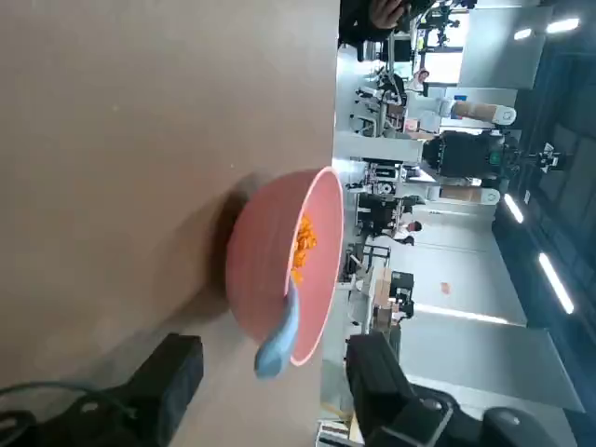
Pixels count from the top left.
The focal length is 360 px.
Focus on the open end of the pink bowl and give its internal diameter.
about 128 mm
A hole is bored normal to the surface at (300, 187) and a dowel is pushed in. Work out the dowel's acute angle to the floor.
about 19 degrees
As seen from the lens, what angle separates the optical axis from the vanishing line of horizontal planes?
about 16 degrees
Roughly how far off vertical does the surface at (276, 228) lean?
about 20 degrees
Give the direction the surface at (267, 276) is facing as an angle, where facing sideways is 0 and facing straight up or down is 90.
about 17 degrees
